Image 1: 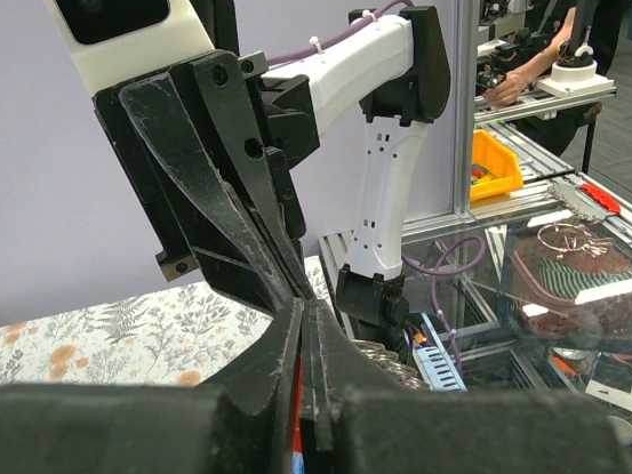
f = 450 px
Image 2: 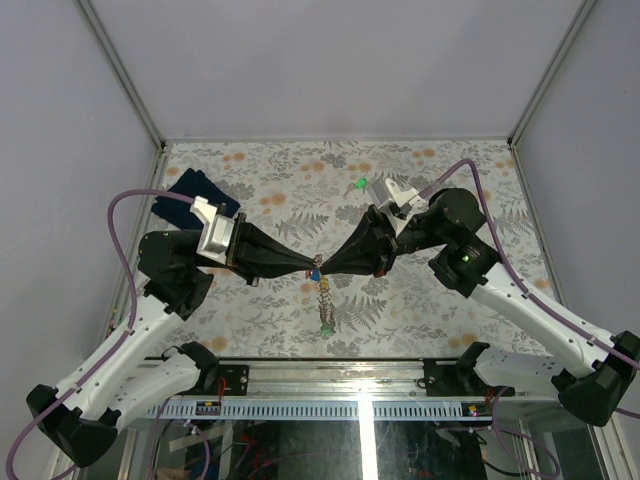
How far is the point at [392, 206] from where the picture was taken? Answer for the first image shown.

0.540 m

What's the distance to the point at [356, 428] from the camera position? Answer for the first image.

0.032 m

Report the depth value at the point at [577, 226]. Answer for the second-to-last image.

0.821 m

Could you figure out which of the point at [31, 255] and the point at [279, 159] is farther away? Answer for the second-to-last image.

the point at [31, 255]

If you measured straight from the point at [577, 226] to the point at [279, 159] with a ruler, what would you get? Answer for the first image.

0.783 m

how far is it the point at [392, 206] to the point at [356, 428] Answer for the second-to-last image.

0.519 m

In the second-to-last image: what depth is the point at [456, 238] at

0.860 m

